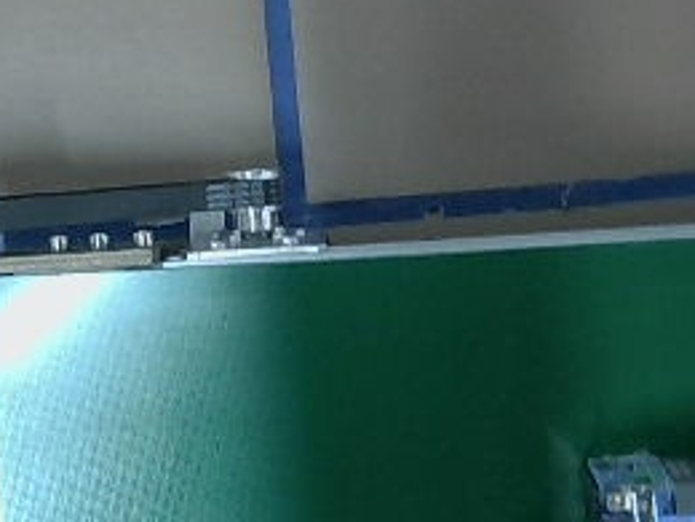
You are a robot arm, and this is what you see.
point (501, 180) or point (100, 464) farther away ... Point (501, 180)
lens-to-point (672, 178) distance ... 0.487 metres
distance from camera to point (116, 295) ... 0.407 metres
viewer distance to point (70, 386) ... 0.410 metres
